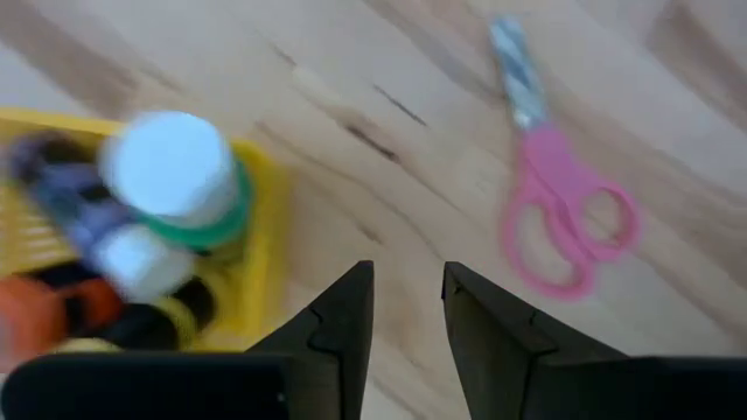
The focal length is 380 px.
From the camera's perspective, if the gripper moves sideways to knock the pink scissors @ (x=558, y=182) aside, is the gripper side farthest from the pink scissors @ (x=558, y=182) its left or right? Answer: Left
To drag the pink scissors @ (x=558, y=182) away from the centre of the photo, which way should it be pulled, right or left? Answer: Right
